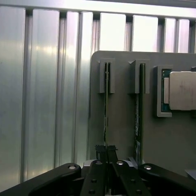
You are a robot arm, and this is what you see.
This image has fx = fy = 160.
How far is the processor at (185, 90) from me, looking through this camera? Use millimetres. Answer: Depth: 177 millimetres.
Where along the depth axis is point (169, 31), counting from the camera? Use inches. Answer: Point (169, 31) sits about 7.8 inches away.
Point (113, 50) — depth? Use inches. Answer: Roughly 7.6 inches.
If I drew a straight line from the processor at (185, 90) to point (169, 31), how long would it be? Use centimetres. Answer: Estimated: 7.7 centimetres.
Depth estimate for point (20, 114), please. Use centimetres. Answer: Depth: 19.0 centimetres.
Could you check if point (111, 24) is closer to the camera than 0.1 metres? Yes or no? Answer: No.
